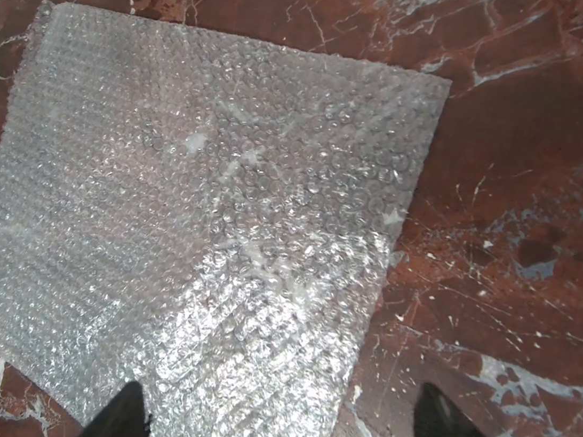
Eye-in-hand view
Relative to the gripper, how far over to the left or right is the bubble wrap @ column 186, row 217? -> From here, 7.0 centimetres to the left.
If we only count the gripper's forward direction, how far is the bubble wrap @ column 186, row 217 from the fingertips? -> Looks like 17.5 centimetres.
